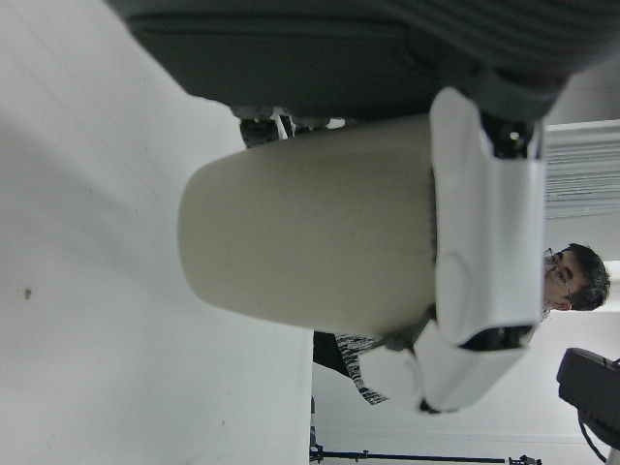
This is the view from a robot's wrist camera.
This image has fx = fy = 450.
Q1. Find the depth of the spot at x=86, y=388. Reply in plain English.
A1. The spot at x=86, y=388 appears at a camera distance of 33.5 centimeters.

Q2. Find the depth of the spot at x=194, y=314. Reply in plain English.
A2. The spot at x=194, y=314 appears at a camera distance of 51.8 centimeters.

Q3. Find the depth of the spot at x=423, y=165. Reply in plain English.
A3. The spot at x=423, y=165 appears at a camera distance of 9.7 centimeters.

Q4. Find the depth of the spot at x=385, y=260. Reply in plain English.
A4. The spot at x=385, y=260 appears at a camera distance of 9.9 centimeters.

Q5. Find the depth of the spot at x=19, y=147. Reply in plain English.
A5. The spot at x=19, y=147 appears at a camera distance of 28.5 centimeters.

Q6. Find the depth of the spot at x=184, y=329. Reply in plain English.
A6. The spot at x=184, y=329 appears at a camera distance of 49.4 centimeters.

